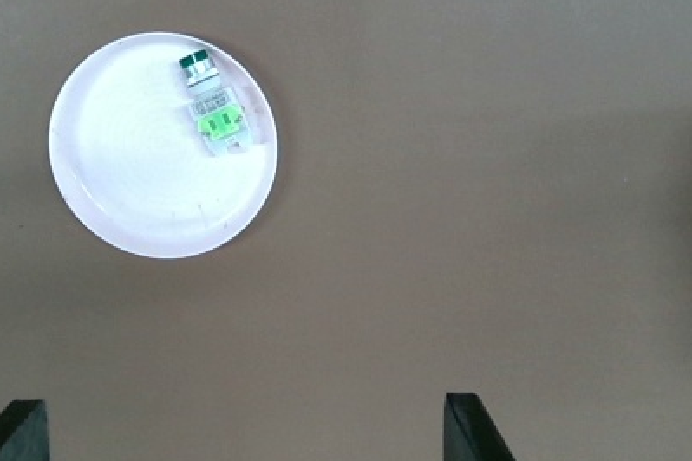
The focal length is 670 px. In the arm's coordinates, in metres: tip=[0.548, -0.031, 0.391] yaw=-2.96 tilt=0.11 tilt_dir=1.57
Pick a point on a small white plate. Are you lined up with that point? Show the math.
Small white plate: pixel (136, 170)
Going straight down, the gripper lands at: (289, 139)
Error right in the image ≈ -0.129 m
Error up in the image ≈ -0.023 m
Image right, in the arm's axes = (cos(yaw), sin(yaw)) = (cos(-2.96), sin(-2.96)) = (-0.984, -0.181)
Image up, in the arm's axes = (-sin(yaw), cos(yaw)) = (0.181, -0.984)
Move = error right × image right + error up × image up = -0.129 × (-0.984, -0.181) + (-0.023) × (0.181, -0.984) = (0.123, 0.046) m
New position = tip + move = (0.548, -0.031) + (0.123, 0.046) = (0.671, 0.015) m
Length of the move = √(0.123² + 0.046²) = 0.131 m
Lined up (within 0.02 m)? 0.131 ≥ 0.02, so no
